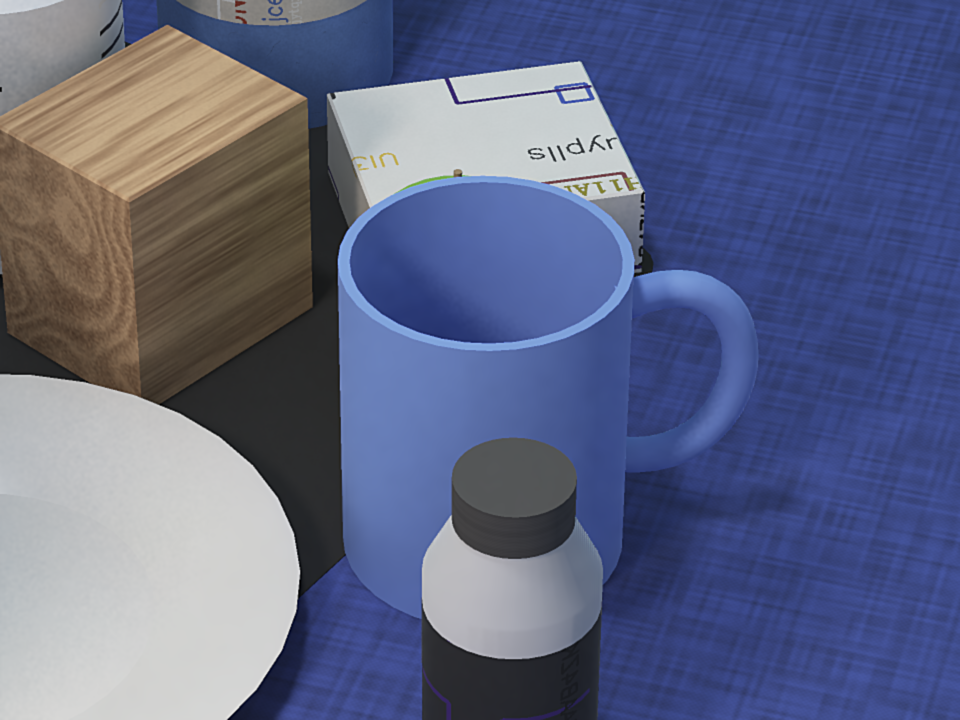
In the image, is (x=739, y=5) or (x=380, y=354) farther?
(x=739, y=5)

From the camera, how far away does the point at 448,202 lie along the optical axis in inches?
37.99

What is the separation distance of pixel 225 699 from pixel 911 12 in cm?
41.1

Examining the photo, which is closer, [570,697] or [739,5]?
[570,697]

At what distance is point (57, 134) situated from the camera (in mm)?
1010

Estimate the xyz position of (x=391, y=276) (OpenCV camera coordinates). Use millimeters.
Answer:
(-24, -22, 969)

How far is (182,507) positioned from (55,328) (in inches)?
3.43

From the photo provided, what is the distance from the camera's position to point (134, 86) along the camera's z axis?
1.03 meters

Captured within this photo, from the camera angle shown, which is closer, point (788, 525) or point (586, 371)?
point (586, 371)

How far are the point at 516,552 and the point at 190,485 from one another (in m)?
0.16

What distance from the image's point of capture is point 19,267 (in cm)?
104.0

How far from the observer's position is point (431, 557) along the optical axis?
877mm

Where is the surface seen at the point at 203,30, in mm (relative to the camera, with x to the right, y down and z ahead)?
(-87, -103, 1131)

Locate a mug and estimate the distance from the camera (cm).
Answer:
(477, 393), 91.3 cm

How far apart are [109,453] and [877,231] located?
0.26 m

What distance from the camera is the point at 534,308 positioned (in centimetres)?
98.5

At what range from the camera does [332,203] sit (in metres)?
1.12

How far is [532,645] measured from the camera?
2.846ft
